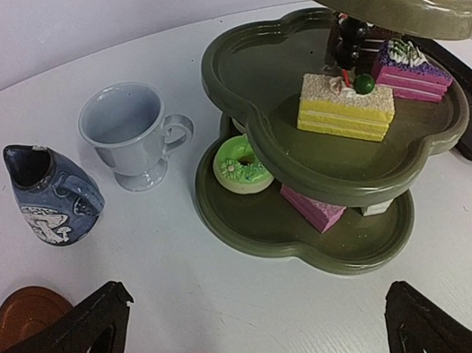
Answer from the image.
how much to move the arm left or right and up or down so it lines up with the brown coaster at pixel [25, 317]
(Unit: centimetres) Tell me briefly. Adjust 23 centimeters left and 16 centimeters down.
Where's the green doughnut relative to the claw, left or right? Tell me briefly. I'm going with left.
What depth would a depth sensor at the camera report for the brown coaster? (Unit: centimetres) Tell me briefly. I'd say 21 centimeters.
Compute the x-y correction (tool frame, no approach) needed to point the gripper at the yellow layered cake. (Unit: centimetres) Tell me briefly. The move is 6 centimeters right and 3 centimeters up.
What up/down adjustment of the end effector, in its own frame, centers it on the dark green stand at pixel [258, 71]? (Unit: centimetres) Tell me briefly. That's 4 centimeters up, gripper frame.
Can you tell me the distance from the gripper's fingers to the pink-and-purple slice? (Unit: centimetres) Tell me briefly. The fingertips are 22 centimeters from the pink-and-purple slice.
How close are the fingertips to the pale cup, distance-wise? (Unit: centimetres) Tell me briefly. I'd put it at 28 centimeters.
